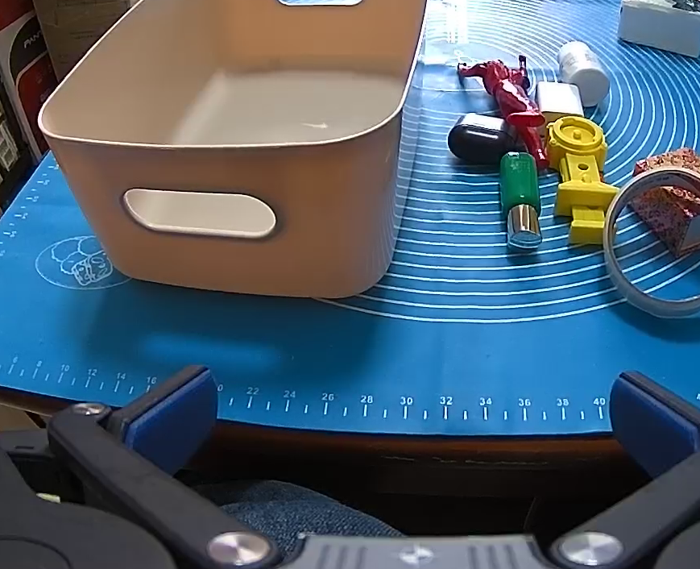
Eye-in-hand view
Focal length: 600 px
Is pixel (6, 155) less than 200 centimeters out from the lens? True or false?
true

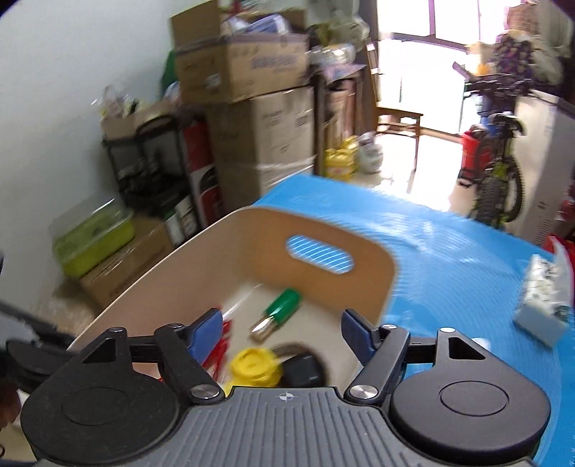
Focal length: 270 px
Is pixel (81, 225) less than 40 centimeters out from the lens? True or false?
false

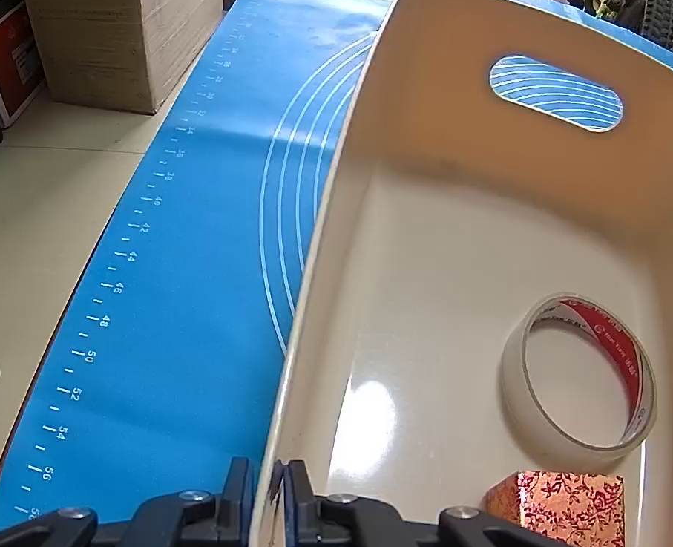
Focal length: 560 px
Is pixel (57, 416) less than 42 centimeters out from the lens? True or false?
true

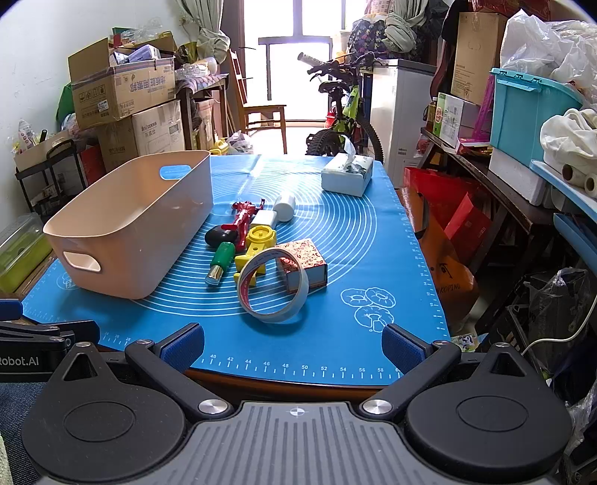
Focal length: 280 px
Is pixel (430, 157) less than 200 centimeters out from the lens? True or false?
true

